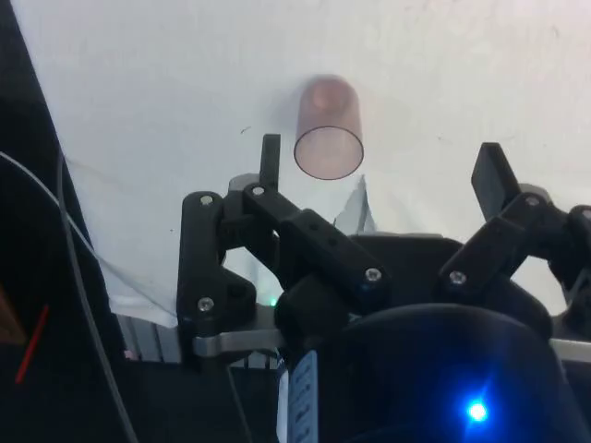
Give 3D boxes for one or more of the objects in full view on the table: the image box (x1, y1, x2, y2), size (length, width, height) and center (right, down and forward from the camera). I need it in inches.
- pink transparent cup: [295, 77, 364, 180]; [2.6, 2.5, 3.9]; [1.4, -4.0, 22.7] in

